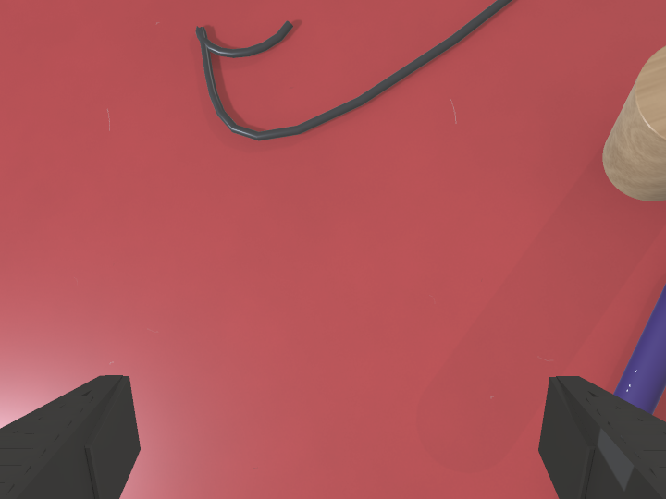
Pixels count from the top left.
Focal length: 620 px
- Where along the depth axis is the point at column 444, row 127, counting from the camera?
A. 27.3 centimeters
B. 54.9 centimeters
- A
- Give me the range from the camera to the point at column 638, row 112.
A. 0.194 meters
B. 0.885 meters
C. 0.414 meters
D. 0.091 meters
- A
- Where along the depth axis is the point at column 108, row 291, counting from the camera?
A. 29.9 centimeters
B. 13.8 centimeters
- A
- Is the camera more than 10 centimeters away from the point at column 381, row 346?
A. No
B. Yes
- B
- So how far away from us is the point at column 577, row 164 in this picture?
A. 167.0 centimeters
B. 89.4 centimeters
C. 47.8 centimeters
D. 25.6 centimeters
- D
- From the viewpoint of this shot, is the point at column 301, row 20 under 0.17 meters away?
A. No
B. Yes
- A
